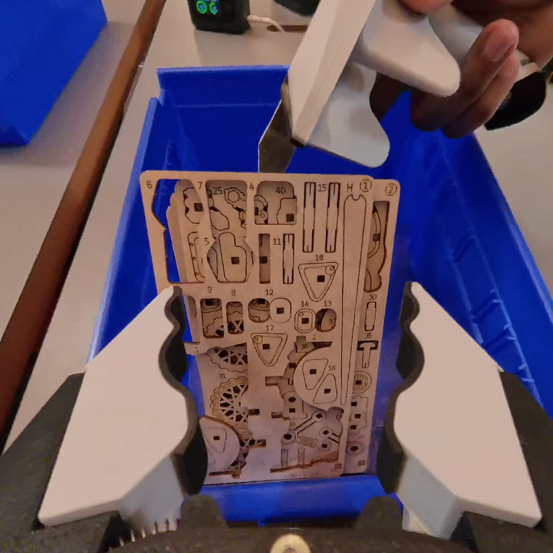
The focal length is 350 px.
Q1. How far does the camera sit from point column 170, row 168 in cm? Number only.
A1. 26.9

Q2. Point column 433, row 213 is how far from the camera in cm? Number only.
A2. 26.9

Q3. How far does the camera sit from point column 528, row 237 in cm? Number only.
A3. 31.5

